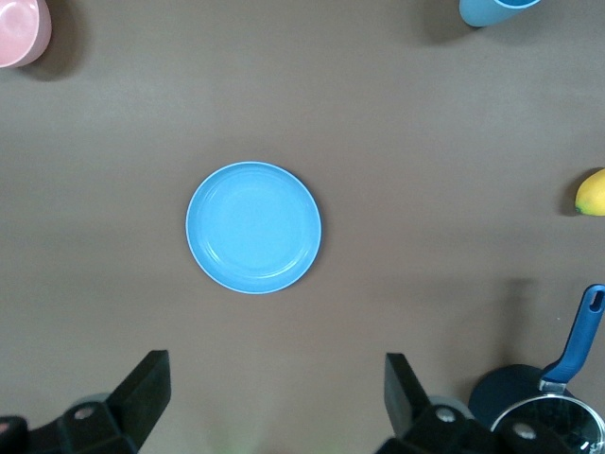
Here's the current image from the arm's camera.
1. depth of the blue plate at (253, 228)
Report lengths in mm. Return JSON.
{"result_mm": 555}
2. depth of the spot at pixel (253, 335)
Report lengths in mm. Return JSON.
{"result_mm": 599}
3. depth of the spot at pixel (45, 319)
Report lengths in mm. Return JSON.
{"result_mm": 608}
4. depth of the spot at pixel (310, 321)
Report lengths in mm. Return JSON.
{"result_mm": 589}
